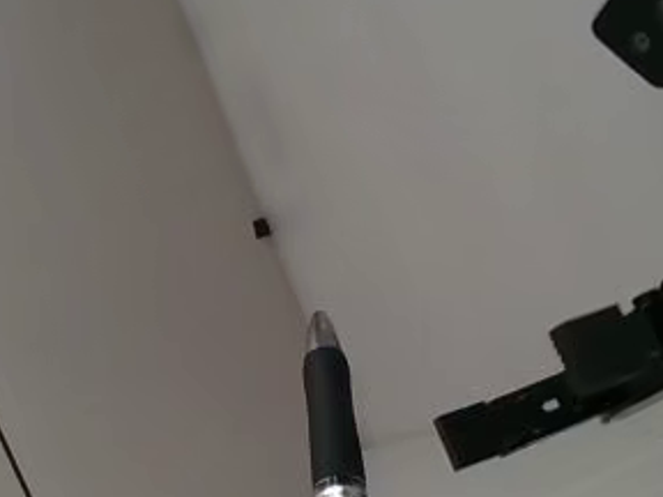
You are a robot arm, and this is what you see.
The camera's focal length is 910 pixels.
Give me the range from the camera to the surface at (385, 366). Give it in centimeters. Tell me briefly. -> The camera sees the surface at (385, 366) at a depth of 84.9 cm.
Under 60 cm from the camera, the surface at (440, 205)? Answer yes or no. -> no
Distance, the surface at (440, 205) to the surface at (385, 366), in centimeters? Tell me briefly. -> Taking depth into account, the surface at (440, 205) and the surface at (385, 366) are 16.4 cm apart.
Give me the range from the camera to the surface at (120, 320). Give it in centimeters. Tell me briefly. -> The camera sees the surface at (120, 320) at a depth of 66.4 cm.
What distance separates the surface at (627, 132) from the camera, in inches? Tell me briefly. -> The surface at (627, 132) is at a depth of 28.6 in.
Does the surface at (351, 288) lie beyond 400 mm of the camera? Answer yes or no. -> yes
